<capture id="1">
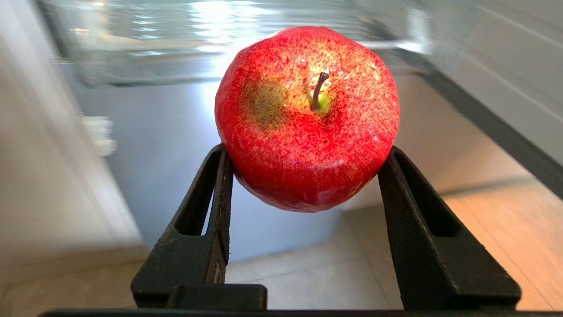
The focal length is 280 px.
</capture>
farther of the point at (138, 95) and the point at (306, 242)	the point at (306, 242)
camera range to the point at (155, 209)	82.5 cm
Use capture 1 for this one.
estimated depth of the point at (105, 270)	96.5 cm
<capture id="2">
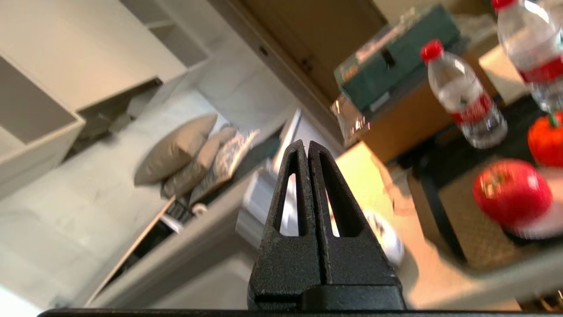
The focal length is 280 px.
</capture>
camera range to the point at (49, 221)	131.0 cm
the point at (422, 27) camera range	63.6 cm
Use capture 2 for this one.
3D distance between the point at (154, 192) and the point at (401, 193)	150.0 cm
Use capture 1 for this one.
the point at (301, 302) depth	96.0 cm
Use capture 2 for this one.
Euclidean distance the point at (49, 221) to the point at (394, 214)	151.8 cm
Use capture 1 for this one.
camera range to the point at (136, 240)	87.1 cm
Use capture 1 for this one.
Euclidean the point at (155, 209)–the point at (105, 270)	36.4 cm
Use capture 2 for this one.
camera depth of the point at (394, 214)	58.7 cm
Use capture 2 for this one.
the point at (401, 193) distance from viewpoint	63.3 cm
